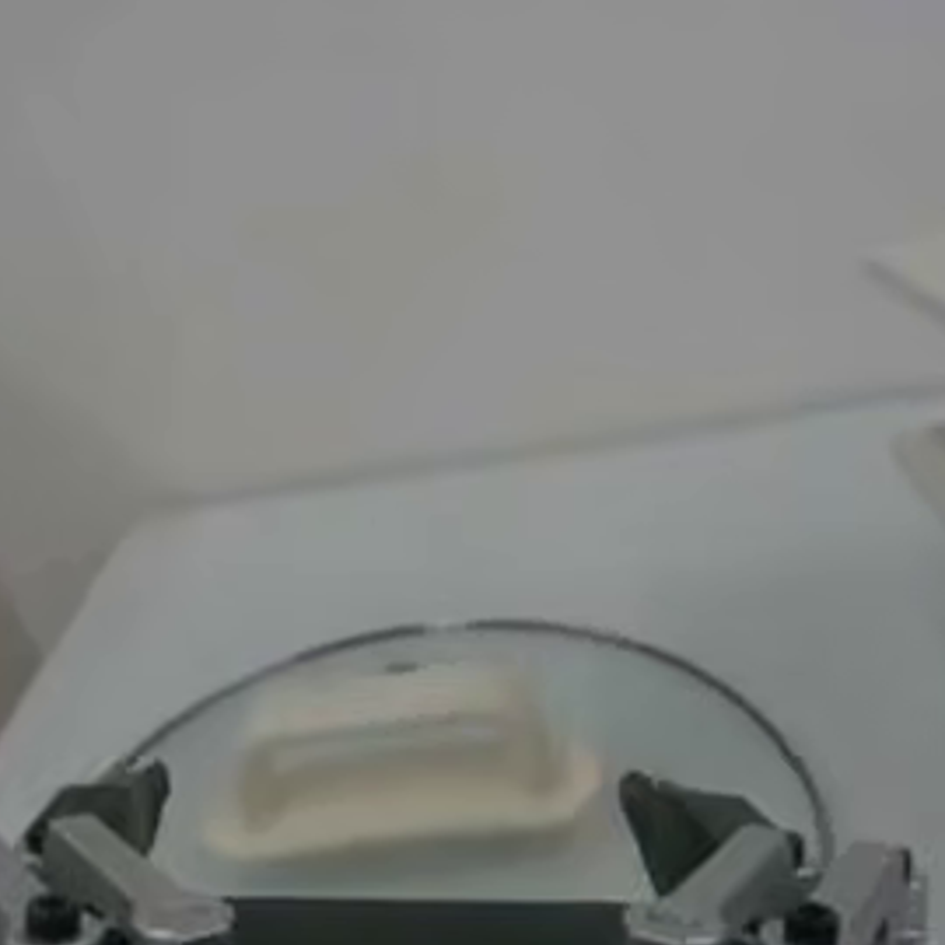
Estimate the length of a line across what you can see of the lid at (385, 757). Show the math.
Real span ~ 27.1 cm
Endpoints: (131, 754), (803, 764)
Apparent span = sqrt((803 - 131)**2 + (764 - 754)**2) = 672 px
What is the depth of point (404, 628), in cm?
53.7
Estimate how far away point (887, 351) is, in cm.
63.9
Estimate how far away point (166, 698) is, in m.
0.54
